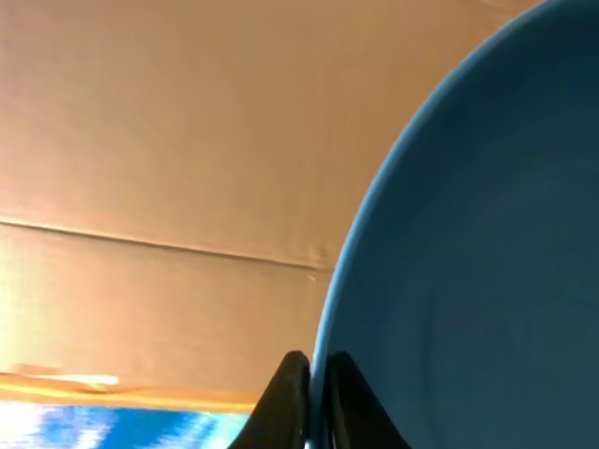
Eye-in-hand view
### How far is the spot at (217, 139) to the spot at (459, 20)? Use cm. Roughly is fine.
about 33cm

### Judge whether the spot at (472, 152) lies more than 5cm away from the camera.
yep

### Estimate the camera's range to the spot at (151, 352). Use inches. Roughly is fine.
about 21in

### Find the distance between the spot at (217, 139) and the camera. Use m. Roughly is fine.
about 0.50m

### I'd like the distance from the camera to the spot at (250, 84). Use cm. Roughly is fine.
about 49cm

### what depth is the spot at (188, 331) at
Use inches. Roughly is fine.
about 21in

